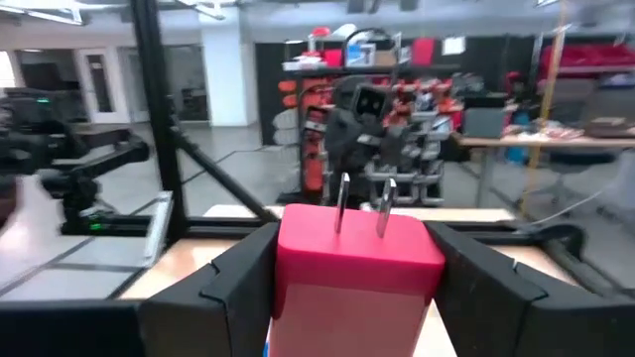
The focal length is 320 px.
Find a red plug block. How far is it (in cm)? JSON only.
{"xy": [358, 271], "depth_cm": 8.2}
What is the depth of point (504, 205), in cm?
262.2
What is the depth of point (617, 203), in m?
2.616
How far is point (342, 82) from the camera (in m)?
0.527
